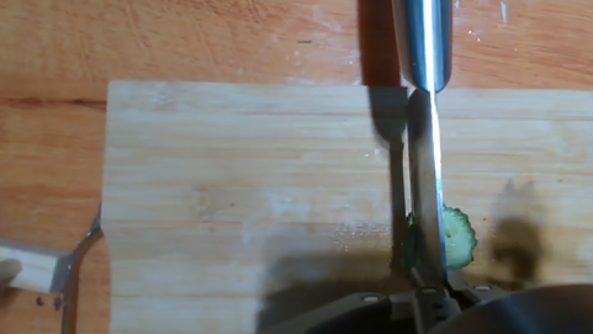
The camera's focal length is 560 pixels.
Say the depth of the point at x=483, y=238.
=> 11in
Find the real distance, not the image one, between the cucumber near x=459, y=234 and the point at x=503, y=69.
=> 4in
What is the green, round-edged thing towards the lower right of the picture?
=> A piece of cucumber
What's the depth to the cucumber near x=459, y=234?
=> 11in
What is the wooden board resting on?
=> A wooden tabletop
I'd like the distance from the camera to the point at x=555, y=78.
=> 12in
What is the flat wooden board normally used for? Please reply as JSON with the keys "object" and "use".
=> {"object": "cutting board", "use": "providing a surface for chopping and slicing food"}
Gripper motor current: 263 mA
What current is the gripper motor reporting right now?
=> 263 mA
